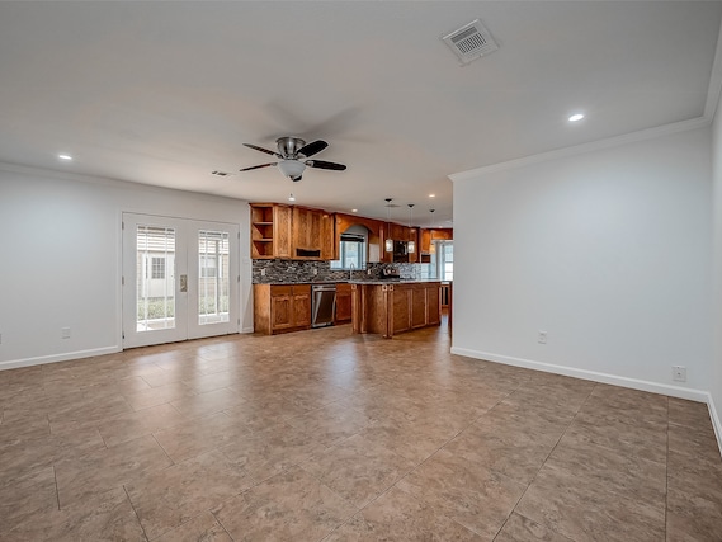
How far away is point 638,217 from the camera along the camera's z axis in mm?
3426

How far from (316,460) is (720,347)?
3.05 meters

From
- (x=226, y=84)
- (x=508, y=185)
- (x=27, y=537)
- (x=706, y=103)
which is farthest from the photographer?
(x=508, y=185)

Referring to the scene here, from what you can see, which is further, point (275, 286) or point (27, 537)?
point (275, 286)

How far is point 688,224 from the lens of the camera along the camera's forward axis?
10.5 ft

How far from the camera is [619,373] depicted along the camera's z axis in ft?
11.5

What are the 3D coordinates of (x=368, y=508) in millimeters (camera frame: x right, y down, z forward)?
(31, 1192, 1673)

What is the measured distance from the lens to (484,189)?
4.46 metres

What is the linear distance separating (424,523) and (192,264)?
522cm

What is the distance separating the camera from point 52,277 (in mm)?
4184

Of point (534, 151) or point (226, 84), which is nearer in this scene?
point (226, 84)

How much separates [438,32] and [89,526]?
3.10m

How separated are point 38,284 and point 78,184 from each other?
1.44 m

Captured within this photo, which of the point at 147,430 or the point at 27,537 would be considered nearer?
the point at 27,537

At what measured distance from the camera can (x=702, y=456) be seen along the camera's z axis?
225cm

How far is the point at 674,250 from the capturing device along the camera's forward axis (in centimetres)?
325

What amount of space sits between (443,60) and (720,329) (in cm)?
280

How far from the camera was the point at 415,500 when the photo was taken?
1743 mm

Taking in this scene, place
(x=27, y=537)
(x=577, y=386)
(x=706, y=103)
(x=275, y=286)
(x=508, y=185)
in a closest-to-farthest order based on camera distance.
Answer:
1. (x=27, y=537)
2. (x=706, y=103)
3. (x=577, y=386)
4. (x=508, y=185)
5. (x=275, y=286)

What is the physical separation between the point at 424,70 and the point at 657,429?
3.11 metres

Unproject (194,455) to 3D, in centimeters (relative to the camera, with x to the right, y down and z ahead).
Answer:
(-109, 120, 211)

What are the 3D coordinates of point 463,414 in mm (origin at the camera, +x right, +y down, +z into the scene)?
(837, 1185, 2798)

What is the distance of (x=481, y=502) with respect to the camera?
1.76 meters
